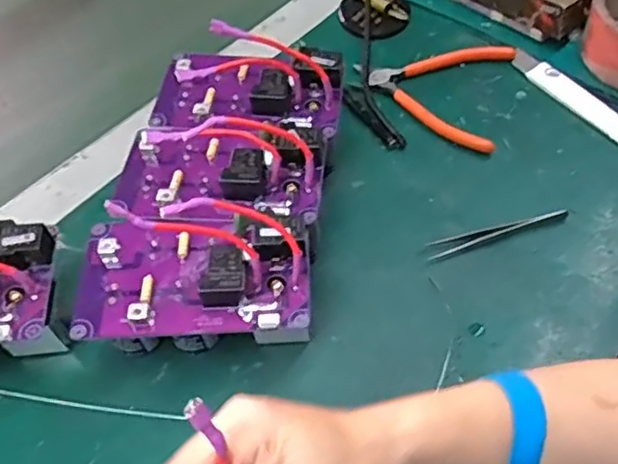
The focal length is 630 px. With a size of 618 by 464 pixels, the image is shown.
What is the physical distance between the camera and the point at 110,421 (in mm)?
398

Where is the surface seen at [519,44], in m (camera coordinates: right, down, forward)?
(0.197, -0.173, 0.579)

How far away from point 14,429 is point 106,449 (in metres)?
0.063

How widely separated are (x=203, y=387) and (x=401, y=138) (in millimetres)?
253

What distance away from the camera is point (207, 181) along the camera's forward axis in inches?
17.70

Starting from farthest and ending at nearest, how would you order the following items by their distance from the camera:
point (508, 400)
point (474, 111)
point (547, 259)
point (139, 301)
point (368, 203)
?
point (474, 111) > point (368, 203) > point (547, 259) > point (139, 301) > point (508, 400)

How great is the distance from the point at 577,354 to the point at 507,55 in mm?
293

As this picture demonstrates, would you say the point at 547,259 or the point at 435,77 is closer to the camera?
the point at 547,259

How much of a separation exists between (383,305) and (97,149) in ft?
0.926

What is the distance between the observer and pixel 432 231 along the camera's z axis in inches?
18.62

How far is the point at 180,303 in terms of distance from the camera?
1.296 ft

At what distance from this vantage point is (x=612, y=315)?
409 millimetres

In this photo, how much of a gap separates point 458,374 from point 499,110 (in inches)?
10.01

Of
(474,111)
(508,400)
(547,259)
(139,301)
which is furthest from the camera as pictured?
(474,111)

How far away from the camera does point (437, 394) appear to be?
31.3 cm

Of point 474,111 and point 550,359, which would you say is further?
point 474,111

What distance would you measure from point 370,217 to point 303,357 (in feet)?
0.404

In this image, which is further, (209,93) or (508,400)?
(209,93)

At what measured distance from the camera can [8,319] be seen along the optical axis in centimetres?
40.1

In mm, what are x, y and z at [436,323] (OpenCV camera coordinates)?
(89, 63, 425)

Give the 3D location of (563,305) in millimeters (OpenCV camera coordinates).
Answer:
(176, 51, 417)

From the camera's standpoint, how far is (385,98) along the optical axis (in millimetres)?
554

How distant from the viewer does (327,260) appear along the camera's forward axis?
0.465 m
